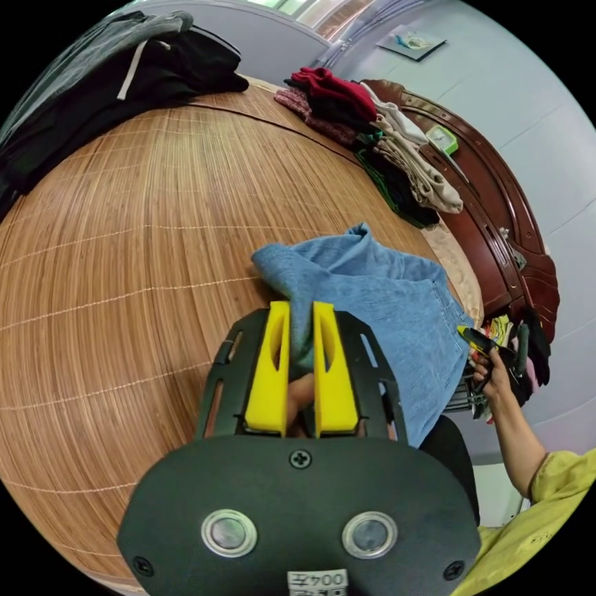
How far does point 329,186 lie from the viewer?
1.941ft

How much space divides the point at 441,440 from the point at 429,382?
7.68 inches

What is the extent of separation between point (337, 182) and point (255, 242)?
51.2 cm

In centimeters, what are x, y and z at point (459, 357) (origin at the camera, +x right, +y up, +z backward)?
(56.4, -20.0, -52.0)

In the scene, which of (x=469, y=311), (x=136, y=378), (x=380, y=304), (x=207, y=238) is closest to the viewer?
(x=136, y=378)

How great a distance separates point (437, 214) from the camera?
103.9 centimetres

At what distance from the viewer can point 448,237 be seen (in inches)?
43.06

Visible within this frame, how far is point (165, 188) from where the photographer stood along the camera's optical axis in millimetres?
268

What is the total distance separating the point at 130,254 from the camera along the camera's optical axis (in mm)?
201

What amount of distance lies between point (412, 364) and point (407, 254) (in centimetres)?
35.8

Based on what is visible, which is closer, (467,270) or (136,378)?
(136,378)

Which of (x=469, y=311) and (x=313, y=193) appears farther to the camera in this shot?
(x=469, y=311)

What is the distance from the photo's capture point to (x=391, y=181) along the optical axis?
0.921 metres

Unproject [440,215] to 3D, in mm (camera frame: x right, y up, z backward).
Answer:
(1051, 625, -1143)

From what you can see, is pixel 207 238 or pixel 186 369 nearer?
pixel 186 369

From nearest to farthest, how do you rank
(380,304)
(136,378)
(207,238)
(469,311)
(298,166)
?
(136,378), (207,238), (380,304), (298,166), (469,311)

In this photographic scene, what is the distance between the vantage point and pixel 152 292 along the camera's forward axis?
202 mm

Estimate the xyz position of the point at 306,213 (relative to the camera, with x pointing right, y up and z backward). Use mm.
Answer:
(21, 203, -443)

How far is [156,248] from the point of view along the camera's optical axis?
0.739 feet

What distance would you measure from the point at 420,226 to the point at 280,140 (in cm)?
101.9

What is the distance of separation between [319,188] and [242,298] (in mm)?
451

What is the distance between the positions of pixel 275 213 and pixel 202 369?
32.1cm

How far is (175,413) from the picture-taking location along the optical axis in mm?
160
